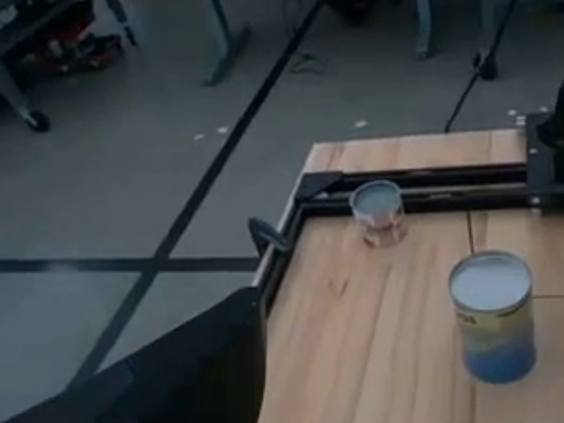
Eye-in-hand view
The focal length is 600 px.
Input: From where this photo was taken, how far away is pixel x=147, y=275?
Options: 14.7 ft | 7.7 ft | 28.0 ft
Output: 7.7 ft
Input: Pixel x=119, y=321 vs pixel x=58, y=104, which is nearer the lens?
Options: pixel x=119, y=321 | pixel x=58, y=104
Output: pixel x=119, y=321
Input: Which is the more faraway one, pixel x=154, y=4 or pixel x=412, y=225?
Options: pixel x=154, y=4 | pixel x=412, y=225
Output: pixel x=154, y=4
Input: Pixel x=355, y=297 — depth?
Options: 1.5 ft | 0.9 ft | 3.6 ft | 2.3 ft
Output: 2.3 ft
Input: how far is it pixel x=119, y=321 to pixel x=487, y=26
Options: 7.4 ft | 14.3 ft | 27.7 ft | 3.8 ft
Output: 7.4 ft
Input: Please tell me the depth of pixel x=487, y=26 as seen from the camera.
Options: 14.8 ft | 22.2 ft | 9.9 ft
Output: 9.9 ft
